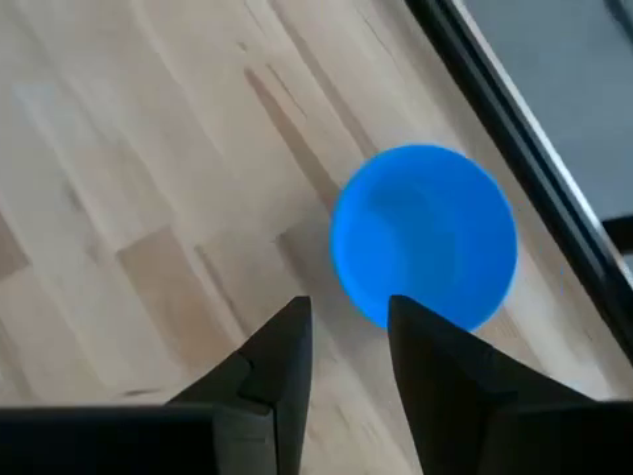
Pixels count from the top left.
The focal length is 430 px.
Question: How far is the point at (222, 60) away from the blue bowl located at (425, 235)?
Answer: 7.5 in.

Question: What's the camera depth reading for the blue bowl located at (425, 235)?
Answer: 12.2 in.

Question: the depth at the point at (525, 388)?
Answer: 2.4 in.

Question: Where along the depth axis is the point at (42, 199), counting from the camera?
Answer: 10.7 in.

Question: In this image, is the point at (315, 416) over 5.4 in away from the camera? Yes or no?
Answer: Yes.

Question: How far away does the point at (617, 318) sit from the point where this was shot?
Answer: 12.5 in.

Question: What depth would a depth sensor at the camera report for the point at (222, 60)?
Answer: 12.1 in.

Question: Range to the point at (69, 335)?
Answer: 10.4 in.

